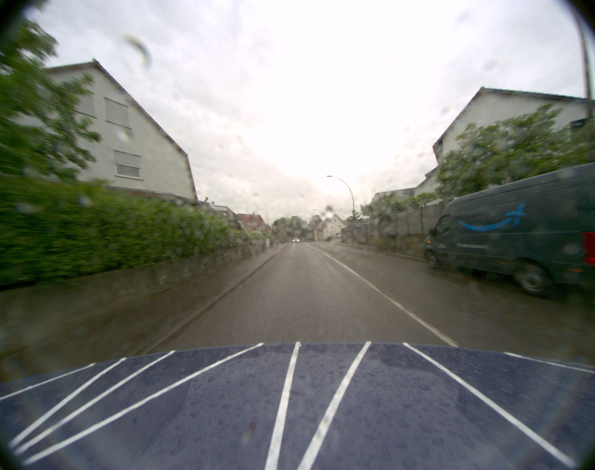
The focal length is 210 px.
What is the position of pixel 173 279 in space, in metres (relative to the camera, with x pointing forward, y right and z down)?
(6.34, -3.79, 1.27)

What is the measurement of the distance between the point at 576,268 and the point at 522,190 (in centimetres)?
189

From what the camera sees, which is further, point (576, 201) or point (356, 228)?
point (356, 228)

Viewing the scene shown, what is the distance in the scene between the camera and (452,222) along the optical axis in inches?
270

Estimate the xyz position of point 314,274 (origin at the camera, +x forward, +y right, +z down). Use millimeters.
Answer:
(8838, 669, 1577)

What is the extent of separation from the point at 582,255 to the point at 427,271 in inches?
193

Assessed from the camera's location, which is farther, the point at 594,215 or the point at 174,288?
the point at 174,288

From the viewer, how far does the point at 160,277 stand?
19.0 ft

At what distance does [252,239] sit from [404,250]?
12.0m

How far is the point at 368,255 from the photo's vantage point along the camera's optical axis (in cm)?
1508

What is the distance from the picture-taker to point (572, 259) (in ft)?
12.5

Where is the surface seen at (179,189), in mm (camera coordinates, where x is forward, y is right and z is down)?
(13650, -7769, -3118)

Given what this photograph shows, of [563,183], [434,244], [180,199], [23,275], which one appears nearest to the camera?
[23,275]

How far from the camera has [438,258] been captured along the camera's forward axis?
785 centimetres

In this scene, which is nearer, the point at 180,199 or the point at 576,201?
the point at 576,201

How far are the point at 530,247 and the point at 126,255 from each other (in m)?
8.79

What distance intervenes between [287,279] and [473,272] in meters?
5.94

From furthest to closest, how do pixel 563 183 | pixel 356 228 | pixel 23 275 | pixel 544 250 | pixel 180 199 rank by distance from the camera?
pixel 356 228
pixel 180 199
pixel 544 250
pixel 563 183
pixel 23 275

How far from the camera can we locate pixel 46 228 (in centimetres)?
314

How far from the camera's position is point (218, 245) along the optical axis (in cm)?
946

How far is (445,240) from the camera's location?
732 centimetres

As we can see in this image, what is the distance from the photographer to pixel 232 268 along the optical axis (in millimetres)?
10555

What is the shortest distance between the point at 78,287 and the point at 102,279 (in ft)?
2.01
